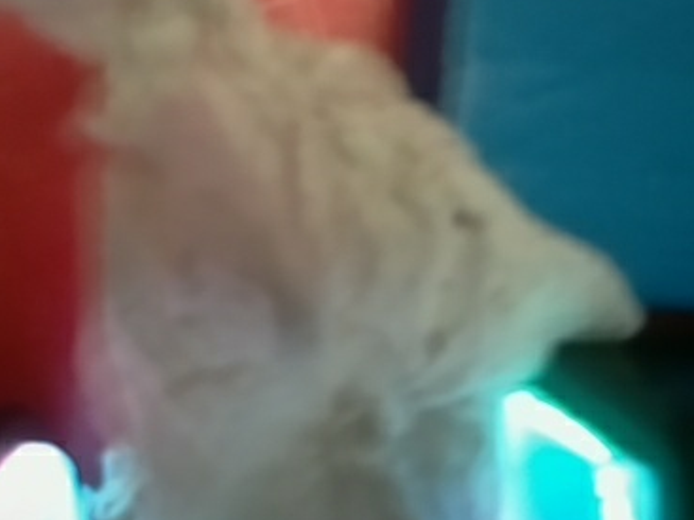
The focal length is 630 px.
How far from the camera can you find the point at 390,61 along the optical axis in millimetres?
68

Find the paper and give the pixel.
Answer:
(309, 233)

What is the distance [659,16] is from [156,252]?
2.17 inches

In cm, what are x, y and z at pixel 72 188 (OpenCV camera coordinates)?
(-2.9, -0.8, 6.4)

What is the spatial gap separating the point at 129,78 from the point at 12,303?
28mm

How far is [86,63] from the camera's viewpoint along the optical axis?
6.3 centimetres

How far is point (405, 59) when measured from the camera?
6.7cm

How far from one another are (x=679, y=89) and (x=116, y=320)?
0.200 feet

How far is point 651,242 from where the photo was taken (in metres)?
0.064

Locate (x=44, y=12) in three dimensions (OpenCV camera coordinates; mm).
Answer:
(-32, -26, 61)

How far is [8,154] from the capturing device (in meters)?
0.063

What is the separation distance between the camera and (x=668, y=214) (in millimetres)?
65

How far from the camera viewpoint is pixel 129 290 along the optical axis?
6.0 cm

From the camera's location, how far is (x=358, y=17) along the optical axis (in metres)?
0.068

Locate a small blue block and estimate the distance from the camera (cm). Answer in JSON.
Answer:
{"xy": [670, 121], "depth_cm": 6.4}

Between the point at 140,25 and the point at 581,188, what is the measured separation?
0.151 feet
